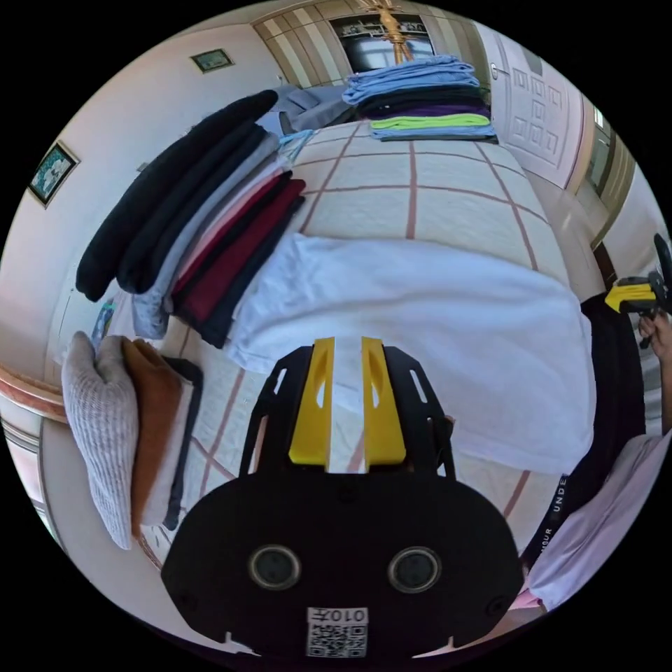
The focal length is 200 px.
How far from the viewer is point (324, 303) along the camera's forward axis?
1.057ft

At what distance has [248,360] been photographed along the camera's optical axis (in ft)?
1.102

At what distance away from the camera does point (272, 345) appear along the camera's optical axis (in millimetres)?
330

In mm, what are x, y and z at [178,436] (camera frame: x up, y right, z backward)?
(-189, -322, -293)

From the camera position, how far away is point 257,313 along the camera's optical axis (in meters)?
0.363

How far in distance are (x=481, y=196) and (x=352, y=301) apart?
399mm

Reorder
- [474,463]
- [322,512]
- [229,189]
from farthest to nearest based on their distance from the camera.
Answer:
[229,189]
[474,463]
[322,512]

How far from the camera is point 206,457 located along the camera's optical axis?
304 mm

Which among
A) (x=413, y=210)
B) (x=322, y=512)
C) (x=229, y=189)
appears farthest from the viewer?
(x=413, y=210)

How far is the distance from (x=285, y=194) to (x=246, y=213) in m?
0.111

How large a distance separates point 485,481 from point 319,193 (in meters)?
0.681

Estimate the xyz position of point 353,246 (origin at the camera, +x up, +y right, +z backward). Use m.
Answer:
(0.182, 0.031, -0.341)

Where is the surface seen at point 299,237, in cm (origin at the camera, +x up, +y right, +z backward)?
(22.8, -8.1, -38.5)

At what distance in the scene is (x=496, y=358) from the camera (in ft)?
0.697

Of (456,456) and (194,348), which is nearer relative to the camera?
(456,456)

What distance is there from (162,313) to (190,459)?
1.047ft

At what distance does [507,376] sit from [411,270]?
0.699 ft

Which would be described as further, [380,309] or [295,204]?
[295,204]

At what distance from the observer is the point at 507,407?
0.188 m

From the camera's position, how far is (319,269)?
0.347m

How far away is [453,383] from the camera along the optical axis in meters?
0.224

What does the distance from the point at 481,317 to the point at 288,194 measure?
0.452 m
